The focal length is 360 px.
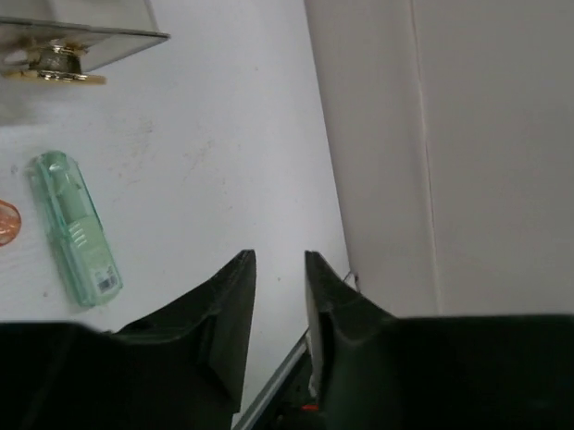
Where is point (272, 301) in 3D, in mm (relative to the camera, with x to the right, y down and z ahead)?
(-15, 90, 377)

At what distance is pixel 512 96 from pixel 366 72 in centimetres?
19.2

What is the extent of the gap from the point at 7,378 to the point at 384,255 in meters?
0.585

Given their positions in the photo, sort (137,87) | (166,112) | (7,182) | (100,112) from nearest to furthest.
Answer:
(7,182) < (100,112) < (137,87) < (166,112)

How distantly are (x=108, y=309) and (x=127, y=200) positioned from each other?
67 mm

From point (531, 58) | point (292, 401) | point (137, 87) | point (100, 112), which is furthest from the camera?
point (531, 58)

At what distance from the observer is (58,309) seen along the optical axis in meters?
0.186

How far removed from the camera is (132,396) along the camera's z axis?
4.6 cm

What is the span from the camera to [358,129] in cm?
54.4

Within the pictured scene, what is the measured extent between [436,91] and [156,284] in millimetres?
437

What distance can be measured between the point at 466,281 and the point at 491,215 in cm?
10.8

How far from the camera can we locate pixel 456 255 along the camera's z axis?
1.762 feet

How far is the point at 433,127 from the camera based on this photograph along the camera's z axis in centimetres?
50.2

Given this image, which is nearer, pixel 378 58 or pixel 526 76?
pixel 526 76

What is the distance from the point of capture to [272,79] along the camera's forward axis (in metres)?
0.409

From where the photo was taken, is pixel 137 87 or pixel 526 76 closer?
pixel 137 87

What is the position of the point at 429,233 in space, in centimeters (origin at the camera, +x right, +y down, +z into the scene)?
(21.5, 2.8, 54.5)

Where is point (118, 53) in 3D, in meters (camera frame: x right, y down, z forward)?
(-0.080, -0.077, 0.172)

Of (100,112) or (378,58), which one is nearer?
(100,112)

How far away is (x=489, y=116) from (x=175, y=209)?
423mm

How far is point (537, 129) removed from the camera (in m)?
0.452

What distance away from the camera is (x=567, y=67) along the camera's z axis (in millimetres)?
423

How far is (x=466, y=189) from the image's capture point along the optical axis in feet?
1.661
